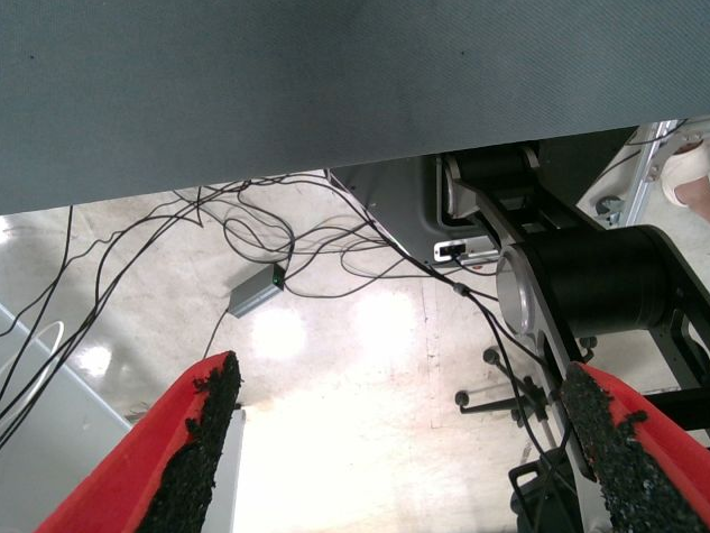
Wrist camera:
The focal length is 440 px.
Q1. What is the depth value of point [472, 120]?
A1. About 0.182 m

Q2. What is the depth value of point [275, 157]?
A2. About 0.187 m

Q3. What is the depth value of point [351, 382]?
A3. About 1.792 m

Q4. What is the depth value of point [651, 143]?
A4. About 1.072 m

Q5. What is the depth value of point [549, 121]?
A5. About 0.184 m

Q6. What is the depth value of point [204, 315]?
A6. About 1.466 m

